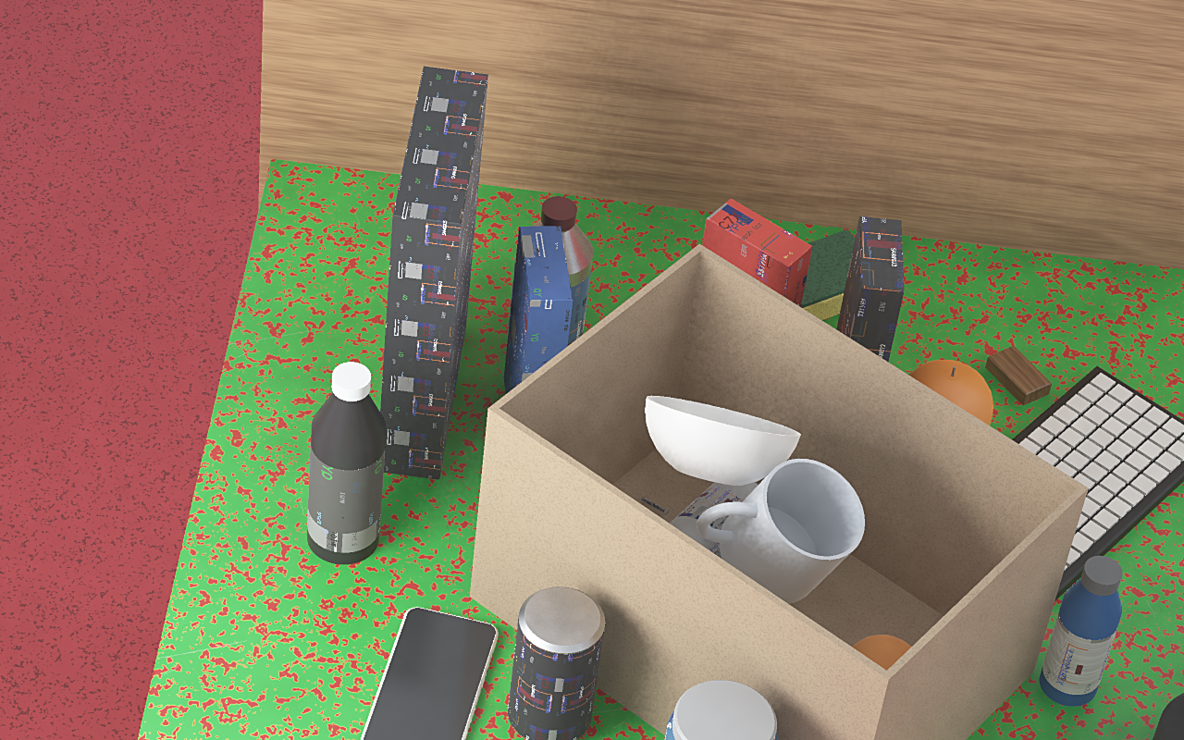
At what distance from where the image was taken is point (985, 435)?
245.9cm

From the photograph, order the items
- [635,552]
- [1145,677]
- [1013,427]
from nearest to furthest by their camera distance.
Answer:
[635,552] < [1145,677] < [1013,427]

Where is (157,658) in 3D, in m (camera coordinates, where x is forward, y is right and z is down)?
(2.507, -0.342, 0.227)

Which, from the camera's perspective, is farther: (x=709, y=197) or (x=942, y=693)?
(x=709, y=197)

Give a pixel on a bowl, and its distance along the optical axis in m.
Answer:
(717, 440), 2.403 m

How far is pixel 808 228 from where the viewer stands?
9.606ft

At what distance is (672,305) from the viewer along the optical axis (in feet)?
8.467

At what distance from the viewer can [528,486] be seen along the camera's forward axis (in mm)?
2442

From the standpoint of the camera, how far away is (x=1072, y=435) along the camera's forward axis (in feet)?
9.013

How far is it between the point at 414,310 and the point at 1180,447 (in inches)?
27.33

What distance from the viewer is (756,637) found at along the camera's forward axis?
235.0cm

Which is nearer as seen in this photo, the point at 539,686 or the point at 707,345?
the point at 539,686

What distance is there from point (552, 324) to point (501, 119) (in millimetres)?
344

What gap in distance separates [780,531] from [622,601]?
0.145m

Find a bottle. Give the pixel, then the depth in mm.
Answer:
[1083, 635], 2495 mm

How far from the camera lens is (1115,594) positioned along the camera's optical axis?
2482 millimetres

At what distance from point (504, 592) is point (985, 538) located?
38.4 cm

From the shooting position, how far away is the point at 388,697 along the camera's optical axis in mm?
2488

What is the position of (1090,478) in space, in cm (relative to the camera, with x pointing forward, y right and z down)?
(271.6, 42.4, 9.3)
